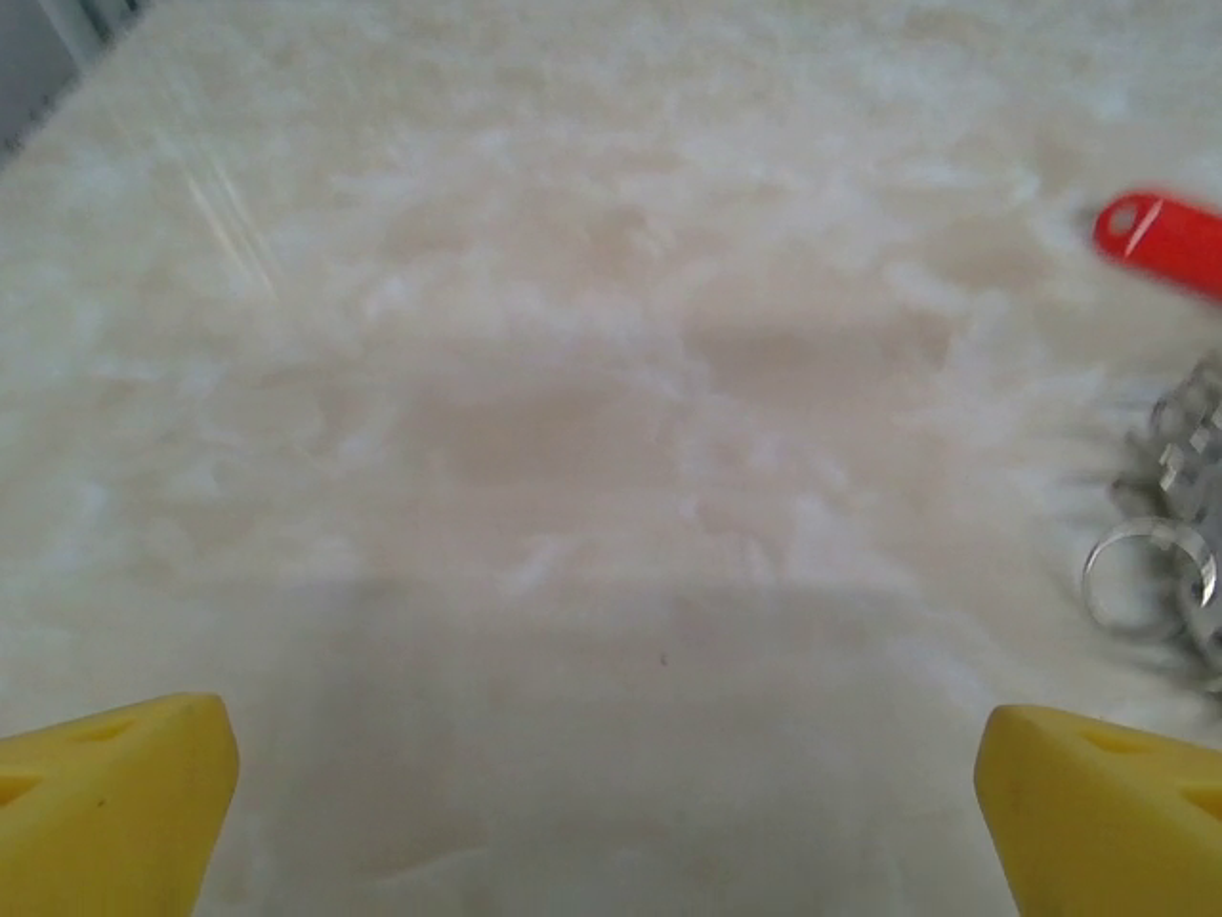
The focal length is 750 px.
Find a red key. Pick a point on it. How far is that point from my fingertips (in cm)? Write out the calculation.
Where the fingertips would meet: pixel (604, 739), depth ≈ 9.4 cm
Red key: pixel (1159, 234), depth ≈ 20.3 cm
Ahead = object depth − fingertip depth = 20.3 − 9.4 = 10.9 cm
Right of the fingertips ≈ 15.3 cm
Down from the fingertips ≈ -9.7 cm
Distance = √(ahead² + right² + down²) = √(10.9² + 15.3² + (-9.7)²) = 21.1 cm
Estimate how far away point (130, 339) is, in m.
0.225
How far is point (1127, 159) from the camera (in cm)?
24.2
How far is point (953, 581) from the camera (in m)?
0.160
